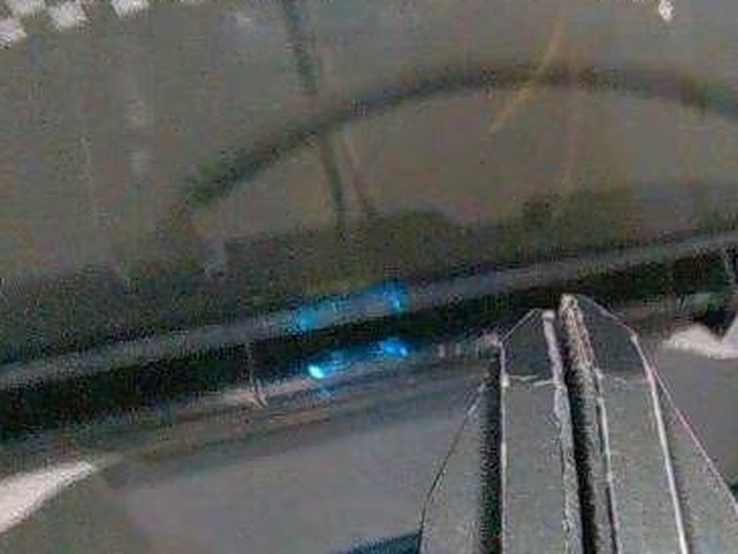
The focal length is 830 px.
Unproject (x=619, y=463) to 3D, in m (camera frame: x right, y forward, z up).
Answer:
(0.024, 0.077, -0.018)

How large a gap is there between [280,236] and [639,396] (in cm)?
22.7

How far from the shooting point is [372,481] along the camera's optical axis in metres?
0.31

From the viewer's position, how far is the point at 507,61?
0.961 feet

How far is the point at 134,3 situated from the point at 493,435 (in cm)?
21.1

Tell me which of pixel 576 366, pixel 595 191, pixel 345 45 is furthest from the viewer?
pixel 595 191

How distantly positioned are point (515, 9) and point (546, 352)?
21.7 cm

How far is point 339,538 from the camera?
0.32 metres

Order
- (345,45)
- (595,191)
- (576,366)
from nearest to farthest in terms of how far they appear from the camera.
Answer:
(576,366) → (345,45) → (595,191)

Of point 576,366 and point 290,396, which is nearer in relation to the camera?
point 576,366

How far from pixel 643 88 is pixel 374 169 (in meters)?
0.11

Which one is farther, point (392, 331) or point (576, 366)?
point (392, 331)

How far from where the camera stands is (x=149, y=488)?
0.30 meters

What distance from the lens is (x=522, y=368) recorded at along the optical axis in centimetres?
9.3

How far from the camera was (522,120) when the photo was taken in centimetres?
30.5

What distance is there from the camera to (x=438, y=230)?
31.6cm

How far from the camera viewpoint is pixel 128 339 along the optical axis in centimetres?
29.6

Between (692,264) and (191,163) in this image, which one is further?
(692,264)

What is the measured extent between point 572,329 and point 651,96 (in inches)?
9.60

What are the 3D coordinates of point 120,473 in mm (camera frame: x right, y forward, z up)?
(-83, 292, -66)

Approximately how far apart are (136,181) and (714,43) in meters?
0.22

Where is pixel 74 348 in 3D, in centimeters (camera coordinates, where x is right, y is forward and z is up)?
(-10.1, 29.7, -2.4)

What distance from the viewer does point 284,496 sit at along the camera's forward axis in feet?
1.01
